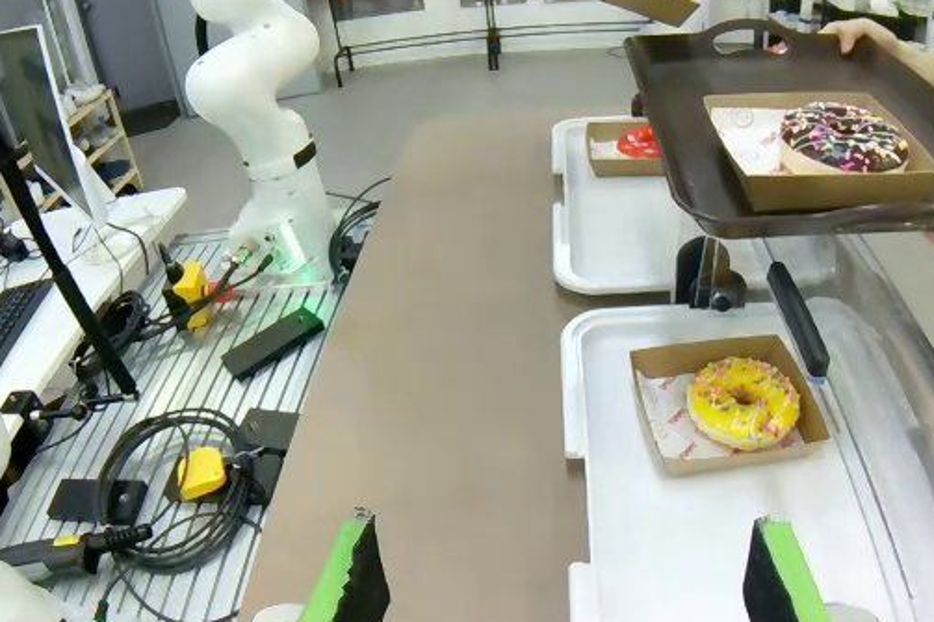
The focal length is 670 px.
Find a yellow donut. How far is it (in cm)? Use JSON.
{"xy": [743, 405], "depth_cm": 54.1}
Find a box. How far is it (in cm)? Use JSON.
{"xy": [665, 361], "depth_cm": 59.7}
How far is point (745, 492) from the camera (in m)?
0.502
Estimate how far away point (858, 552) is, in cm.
44.7
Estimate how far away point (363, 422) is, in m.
0.604
